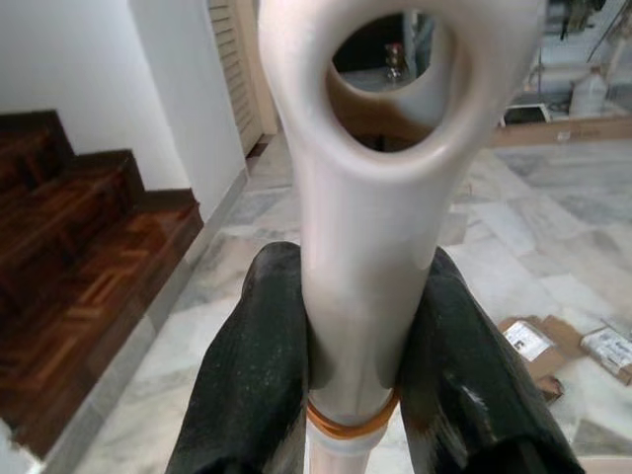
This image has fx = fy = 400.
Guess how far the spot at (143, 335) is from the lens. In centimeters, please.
~113.6 centimeters
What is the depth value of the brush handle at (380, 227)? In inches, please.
~2.2 inches
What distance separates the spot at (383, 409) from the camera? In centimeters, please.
~8.9 centimeters
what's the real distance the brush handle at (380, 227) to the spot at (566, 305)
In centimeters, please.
~123.6 centimeters
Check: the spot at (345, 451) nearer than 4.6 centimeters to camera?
No
